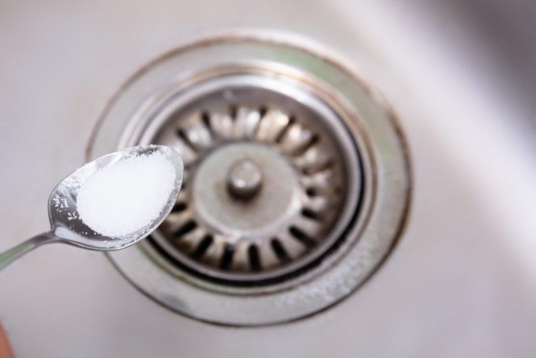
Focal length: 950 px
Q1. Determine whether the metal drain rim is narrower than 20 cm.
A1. yes

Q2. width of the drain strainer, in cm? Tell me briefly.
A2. That'd be about 11.1 cm.

